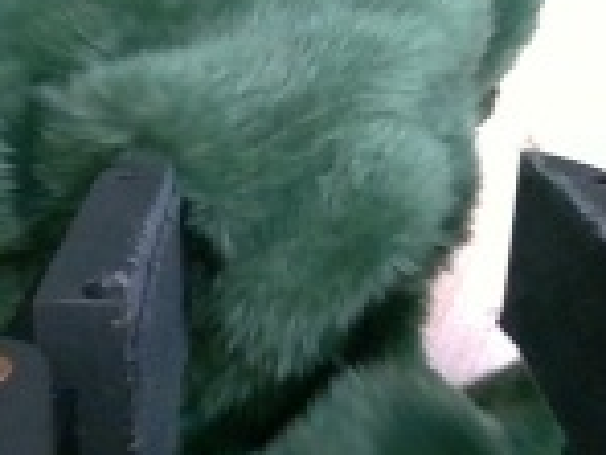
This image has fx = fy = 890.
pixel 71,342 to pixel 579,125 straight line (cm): 16.7
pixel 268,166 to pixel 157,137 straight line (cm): 1.4
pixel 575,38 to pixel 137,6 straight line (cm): 14.2
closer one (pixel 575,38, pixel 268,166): pixel 268,166
